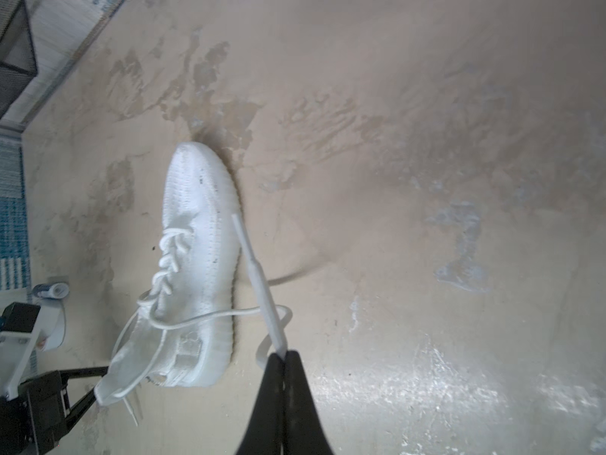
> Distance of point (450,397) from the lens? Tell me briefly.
The depth is 19.1 cm.
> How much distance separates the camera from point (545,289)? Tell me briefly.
17.0 cm or so.
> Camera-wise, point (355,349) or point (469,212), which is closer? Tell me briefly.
It's point (469,212).
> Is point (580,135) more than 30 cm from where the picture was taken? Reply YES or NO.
NO
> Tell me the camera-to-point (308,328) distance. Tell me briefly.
Point (308,328) sits about 23.7 cm away.
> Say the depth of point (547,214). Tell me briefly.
I'd estimate 17.0 cm.
